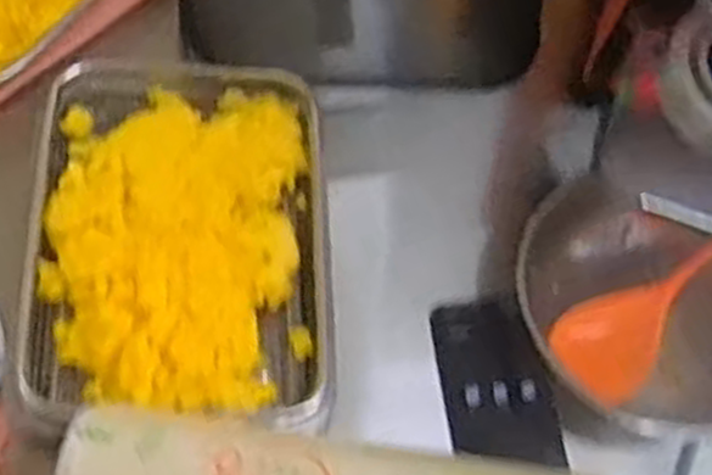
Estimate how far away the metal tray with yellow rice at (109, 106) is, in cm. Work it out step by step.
Endpoints: (272, 68), (272, 428)
Physical size ≈ 28.1 cm
Size in the image = 428 - 68 = 360 px
Focal length ≈ 970 px
Depth = focal length * physical size / size in the image = 970 * 28.1 / 360 = 75.7 cm
